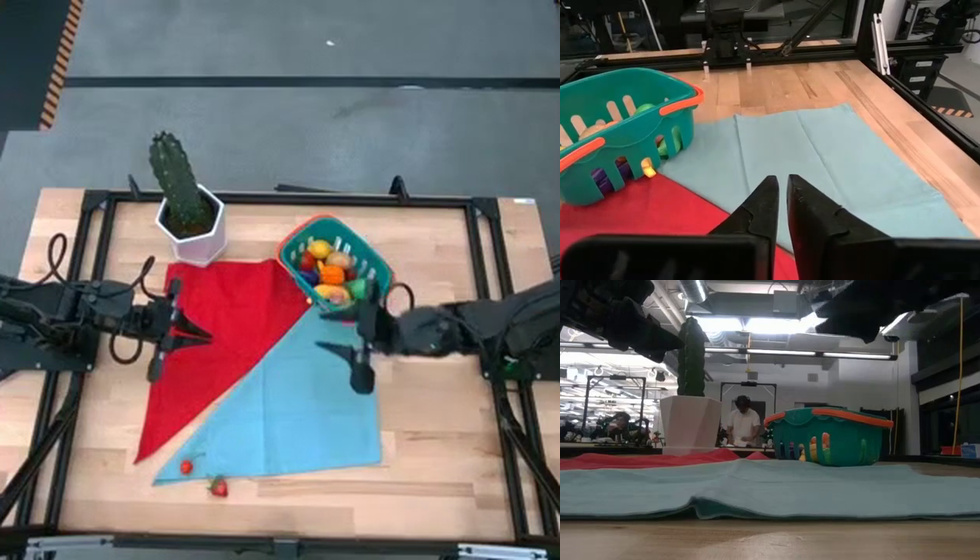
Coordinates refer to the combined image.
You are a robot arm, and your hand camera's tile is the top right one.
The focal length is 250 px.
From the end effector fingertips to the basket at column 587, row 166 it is 0.250m.
